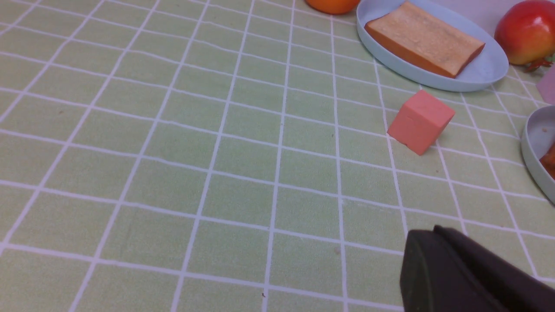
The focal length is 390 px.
Q1. What is the distance between the camera and the coral cube at pixel (420, 121)?
A1. 32.0 cm

Q2. Determine whether pixel (434, 82) is positioned at a distance of less than 20 cm from the camera.
A2. no

Q3. Let me check the distance from the coral cube at pixel (420, 121) to pixel (10, 213).
A3. 29.0 cm

